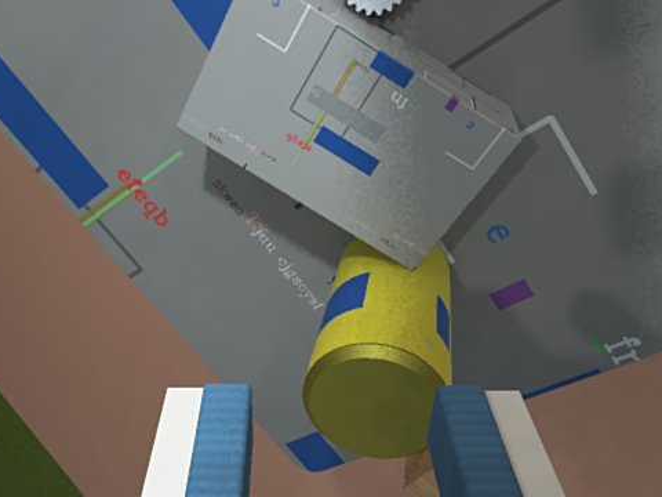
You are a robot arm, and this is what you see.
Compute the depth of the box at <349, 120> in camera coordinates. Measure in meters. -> 0.273 meters.
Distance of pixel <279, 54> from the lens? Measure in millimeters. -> Around 264 millimeters.
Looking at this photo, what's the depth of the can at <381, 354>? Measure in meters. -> 0.250 meters from the camera.
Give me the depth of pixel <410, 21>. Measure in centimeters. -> Roughly 30.1 centimeters from the viewpoint.
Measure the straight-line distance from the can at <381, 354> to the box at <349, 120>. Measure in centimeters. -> The distance is about 10.5 centimeters.
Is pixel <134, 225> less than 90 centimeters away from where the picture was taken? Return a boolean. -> true
